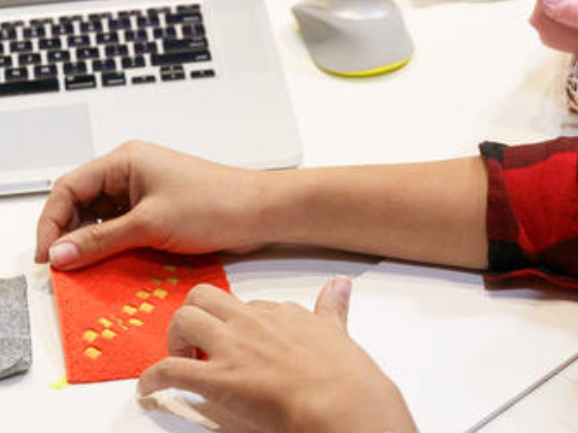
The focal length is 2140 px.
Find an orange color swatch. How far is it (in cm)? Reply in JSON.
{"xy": [125, 309], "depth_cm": 122.9}
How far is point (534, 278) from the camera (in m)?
1.226
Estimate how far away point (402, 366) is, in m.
1.169
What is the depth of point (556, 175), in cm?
122.7
